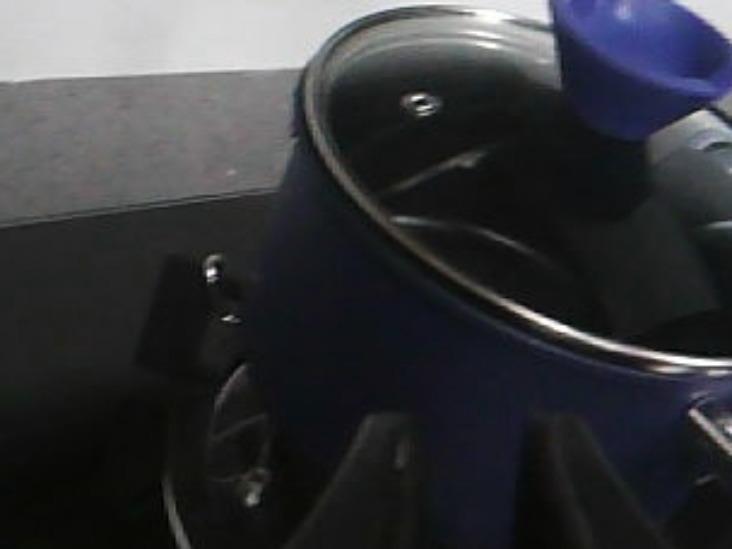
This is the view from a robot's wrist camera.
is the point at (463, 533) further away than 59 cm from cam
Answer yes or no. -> No
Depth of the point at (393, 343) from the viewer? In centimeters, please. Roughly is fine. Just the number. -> 31
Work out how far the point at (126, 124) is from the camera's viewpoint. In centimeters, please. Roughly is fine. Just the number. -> 55
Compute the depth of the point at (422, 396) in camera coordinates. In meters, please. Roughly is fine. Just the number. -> 0.31
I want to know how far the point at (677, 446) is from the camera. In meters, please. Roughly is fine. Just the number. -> 0.32
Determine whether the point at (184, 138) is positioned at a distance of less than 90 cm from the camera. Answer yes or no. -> Yes
